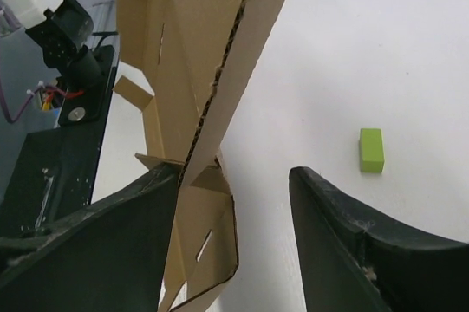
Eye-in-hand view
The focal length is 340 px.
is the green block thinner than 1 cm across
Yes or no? no
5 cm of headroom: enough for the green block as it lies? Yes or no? yes
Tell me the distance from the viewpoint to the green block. 39.4 cm
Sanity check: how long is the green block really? 5.5 cm
